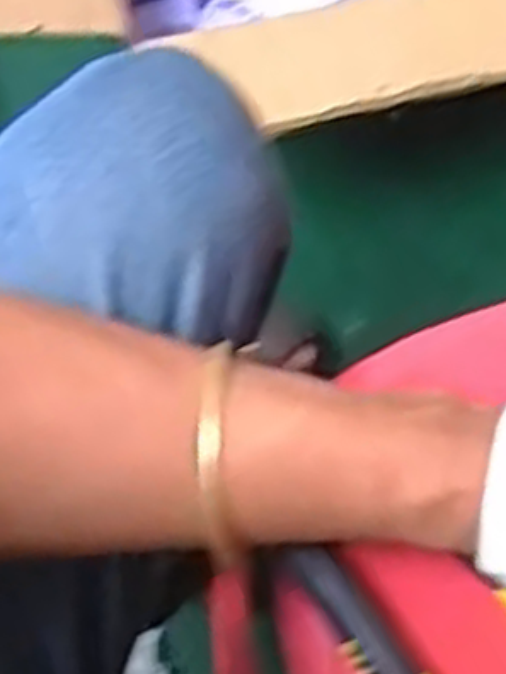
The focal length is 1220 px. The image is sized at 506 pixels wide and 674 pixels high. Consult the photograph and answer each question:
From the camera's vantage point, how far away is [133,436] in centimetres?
35.7

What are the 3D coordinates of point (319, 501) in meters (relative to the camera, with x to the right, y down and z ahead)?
(0.020, 0.049, 0.362)

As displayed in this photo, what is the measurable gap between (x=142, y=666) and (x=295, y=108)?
385 millimetres

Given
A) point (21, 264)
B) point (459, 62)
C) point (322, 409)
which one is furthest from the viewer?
point (459, 62)

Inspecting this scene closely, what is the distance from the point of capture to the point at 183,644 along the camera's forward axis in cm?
84.2

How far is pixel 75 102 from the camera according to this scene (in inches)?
17.23

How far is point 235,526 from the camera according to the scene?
0.37 m

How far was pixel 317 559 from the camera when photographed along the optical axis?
40.1cm

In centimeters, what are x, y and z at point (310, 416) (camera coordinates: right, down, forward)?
(1.7, 2.4, 36.4)

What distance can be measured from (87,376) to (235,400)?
45 mm

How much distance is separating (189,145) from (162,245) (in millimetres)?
37

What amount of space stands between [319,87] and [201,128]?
354mm

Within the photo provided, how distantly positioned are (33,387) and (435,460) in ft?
0.39

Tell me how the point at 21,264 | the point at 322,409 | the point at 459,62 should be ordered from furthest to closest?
the point at 459,62 > the point at 21,264 > the point at 322,409

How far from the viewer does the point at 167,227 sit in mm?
418

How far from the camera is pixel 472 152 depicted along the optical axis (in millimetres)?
938

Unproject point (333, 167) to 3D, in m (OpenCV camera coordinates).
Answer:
(0.059, -0.124, 0.893)

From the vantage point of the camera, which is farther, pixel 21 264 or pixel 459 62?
pixel 459 62

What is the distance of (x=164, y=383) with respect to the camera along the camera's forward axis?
365mm

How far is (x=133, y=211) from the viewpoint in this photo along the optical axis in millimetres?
414
